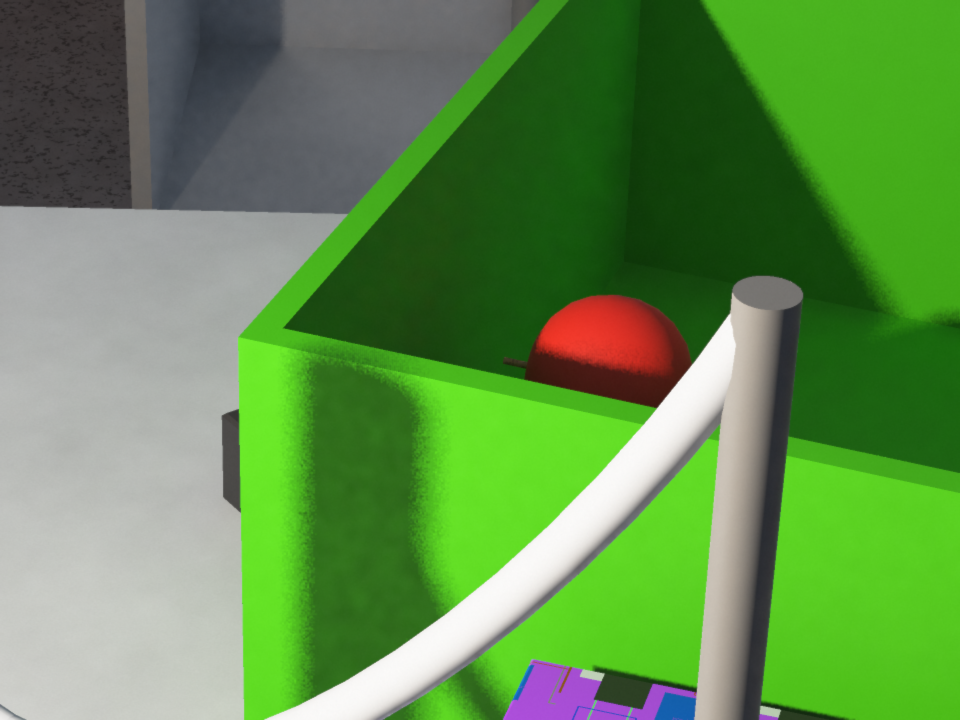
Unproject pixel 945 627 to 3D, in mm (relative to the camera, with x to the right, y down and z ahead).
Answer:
(135, 78, 805)

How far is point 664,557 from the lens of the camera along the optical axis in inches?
32.60

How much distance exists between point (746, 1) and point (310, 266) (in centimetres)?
34.6

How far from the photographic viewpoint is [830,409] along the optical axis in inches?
44.86

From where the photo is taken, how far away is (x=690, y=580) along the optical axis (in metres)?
0.83

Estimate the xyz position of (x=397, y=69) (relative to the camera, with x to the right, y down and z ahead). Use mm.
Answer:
(-62, -219, 2091)

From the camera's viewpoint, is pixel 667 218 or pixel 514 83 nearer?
pixel 514 83

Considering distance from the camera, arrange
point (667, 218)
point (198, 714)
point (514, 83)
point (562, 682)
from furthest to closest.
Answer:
point (667, 218), point (514, 83), point (198, 714), point (562, 682)

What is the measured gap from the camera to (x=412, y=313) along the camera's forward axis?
38.14 inches

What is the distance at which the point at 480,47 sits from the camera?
2.12m

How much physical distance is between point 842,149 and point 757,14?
0.226 feet

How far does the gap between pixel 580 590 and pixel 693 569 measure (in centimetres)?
3.9

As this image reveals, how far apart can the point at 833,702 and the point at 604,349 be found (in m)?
0.17

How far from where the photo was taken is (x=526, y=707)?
2.666 ft

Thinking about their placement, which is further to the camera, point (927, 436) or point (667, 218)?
point (667, 218)

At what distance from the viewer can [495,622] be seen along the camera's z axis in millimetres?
587

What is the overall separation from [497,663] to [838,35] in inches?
15.51

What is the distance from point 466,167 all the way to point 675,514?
218 mm

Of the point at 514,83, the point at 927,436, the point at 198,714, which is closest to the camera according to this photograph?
the point at 198,714

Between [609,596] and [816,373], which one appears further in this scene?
[816,373]

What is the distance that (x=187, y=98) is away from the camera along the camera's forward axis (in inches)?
80.15

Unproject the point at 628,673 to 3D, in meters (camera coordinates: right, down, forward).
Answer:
(0.046, 0.097, 0.854)

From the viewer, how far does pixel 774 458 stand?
0.54 m
